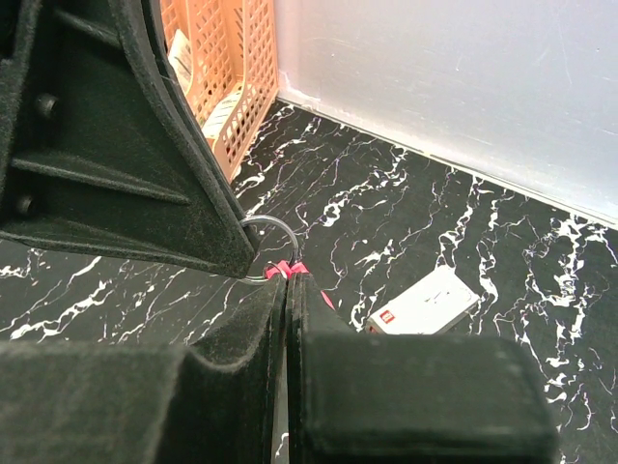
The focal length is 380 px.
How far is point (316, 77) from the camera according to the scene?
2.110ft

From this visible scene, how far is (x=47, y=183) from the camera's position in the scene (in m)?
0.111

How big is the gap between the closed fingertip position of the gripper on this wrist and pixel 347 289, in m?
0.312

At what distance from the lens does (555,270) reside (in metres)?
0.465

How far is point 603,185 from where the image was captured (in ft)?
1.660

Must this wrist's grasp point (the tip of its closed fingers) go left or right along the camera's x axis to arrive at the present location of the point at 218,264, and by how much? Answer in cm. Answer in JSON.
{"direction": "left", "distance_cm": 2.5}

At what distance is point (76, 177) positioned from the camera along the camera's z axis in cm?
10.7

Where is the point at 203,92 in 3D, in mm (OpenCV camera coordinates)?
(-171, -229, 606)

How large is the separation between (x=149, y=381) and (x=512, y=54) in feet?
1.834

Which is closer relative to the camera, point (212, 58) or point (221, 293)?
point (221, 293)

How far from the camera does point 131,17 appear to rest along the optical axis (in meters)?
0.093

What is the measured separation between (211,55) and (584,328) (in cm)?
63.4

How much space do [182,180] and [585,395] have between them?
1.458ft

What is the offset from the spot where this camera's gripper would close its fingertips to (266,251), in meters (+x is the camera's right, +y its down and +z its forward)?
(-0.048, 0.004, 0.338)

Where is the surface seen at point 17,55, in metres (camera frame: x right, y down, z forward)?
(-0.068, -0.042, 0.088)

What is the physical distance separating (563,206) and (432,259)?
0.719 ft

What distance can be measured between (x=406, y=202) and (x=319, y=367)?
1.688ft

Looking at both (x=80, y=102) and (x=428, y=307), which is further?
(x=428, y=307)

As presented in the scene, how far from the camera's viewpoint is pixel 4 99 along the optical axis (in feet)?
0.297

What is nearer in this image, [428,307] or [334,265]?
[428,307]

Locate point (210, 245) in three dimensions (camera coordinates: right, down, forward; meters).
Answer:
(-0.035, 0.003, 0.135)

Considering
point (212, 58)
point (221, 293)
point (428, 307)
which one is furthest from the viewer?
point (212, 58)

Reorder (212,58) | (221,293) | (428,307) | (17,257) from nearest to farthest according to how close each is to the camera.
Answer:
(428,307)
(221,293)
(17,257)
(212,58)

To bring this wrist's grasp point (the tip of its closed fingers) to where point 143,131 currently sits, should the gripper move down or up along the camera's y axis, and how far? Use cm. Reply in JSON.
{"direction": "up", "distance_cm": 4.8}

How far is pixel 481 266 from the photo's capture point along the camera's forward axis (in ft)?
1.544

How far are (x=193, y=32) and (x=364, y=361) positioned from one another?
610 mm

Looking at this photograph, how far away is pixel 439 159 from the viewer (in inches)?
23.13
